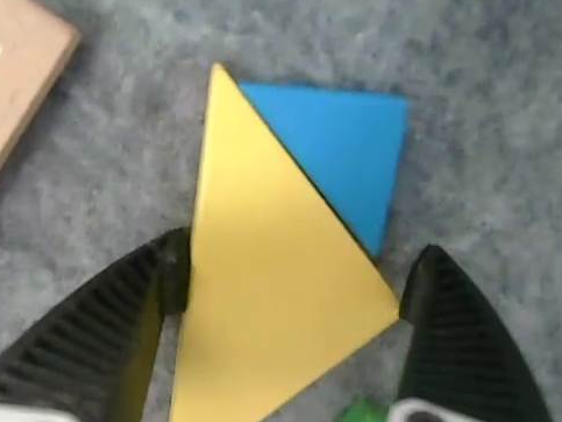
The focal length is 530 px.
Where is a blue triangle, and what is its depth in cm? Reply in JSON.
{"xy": [342, 156], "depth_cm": 23.7}
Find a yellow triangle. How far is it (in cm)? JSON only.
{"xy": [277, 266], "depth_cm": 24.2}
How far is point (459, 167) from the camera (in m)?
0.254
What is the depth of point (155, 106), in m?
0.243
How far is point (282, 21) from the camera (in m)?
0.243
